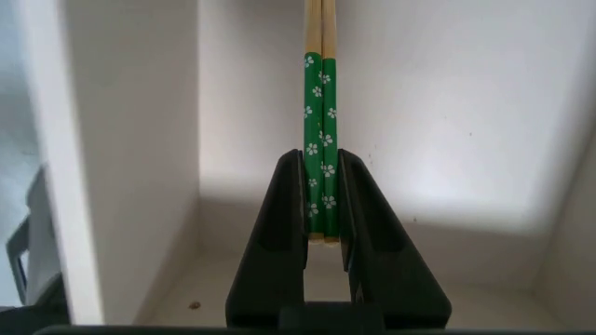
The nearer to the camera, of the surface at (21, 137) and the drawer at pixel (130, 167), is the drawer at pixel (130, 167).
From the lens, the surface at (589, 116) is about 22.6 cm away.
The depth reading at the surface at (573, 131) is 23.3 cm.
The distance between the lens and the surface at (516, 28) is 22.2 cm.
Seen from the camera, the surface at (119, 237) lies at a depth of 18.5 cm.
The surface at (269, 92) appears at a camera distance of 25.8 cm.
